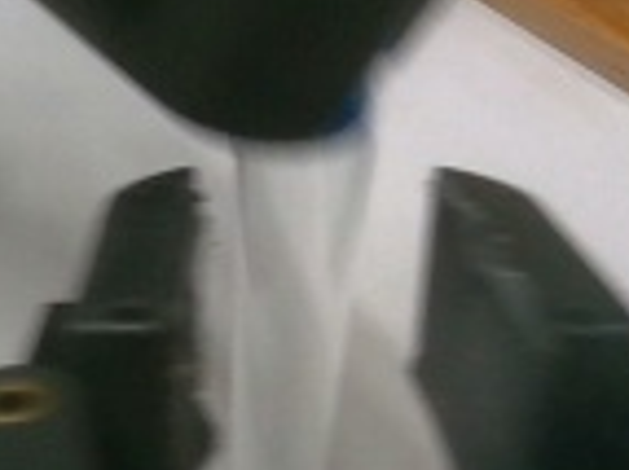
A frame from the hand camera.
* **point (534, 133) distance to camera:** 30.9 centimeters
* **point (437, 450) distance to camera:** 23.0 centimeters
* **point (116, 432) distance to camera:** 7.3 centimeters
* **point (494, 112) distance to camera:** 31.4 centimeters
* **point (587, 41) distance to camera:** 33.0 centimeters
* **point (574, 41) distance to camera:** 33.3 centimeters
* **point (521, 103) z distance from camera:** 31.9 centimeters
